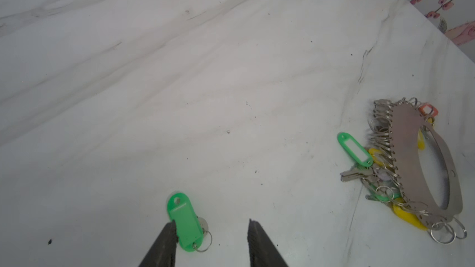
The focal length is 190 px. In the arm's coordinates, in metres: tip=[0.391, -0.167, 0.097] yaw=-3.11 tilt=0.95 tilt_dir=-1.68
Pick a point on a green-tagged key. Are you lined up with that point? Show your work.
Green-tagged key: pixel (350, 144)
Going straight down, the gripper lands at: (193, 233)
Error right in the image ≈ 0.205 m
Error up in the image ≈ 0.094 m
Image right, in the arm's axes = (cos(yaw), sin(yaw)) = (cos(-3.11), sin(-3.11)) = (-1.000, -0.032)
Image up, in the arm's axes = (-sin(yaw), cos(yaw)) = (0.032, -1.000)
Move = error right · image right + error up · image up = 0.205 · (-1.000, -0.032) + 0.094 · (0.032, -1.000) = (-0.202, -0.101) m
New position = tip + move = (0.391, -0.167) + (-0.202, -0.101) = (0.189, -0.268) m
Length of the move = √((-0.202)² + (-0.101)²) = 0.226 m
Lined up (within 0.02 m)? 0.226 ≥ 0.02, so no
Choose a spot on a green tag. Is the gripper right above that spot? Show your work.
Green tag: pixel (181, 213)
Going straight down, the gripper lands at: (193, 233)
Error right in the image ≈ -0.012 m
Error up in the image ≈ 0.015 m
Image right, in the arm's axes = (cos(yaw), sin(yaw)) = (cos(-3.11), sin(-3.11)) = (-1.000, -0.032)
Image up, in the arm's axes = (-sin(yaw), cos(yaw)) = (0.032, -1.000)
Move = error right · image right + error up · image up = -0.012 · (-1.000, -0.032) + 0.015 · (0.032, -1.000) = (0.012, -0.015) m
New position = tip + move = (0.391, -0.167) + (0.012, -0.015) = (0.403, -0.182) m
Length of the move = √(0.012² + (-0.015)²) = 0.019 m
Lined up (within 0.02 m)? 0.019 < 0.02, so yes
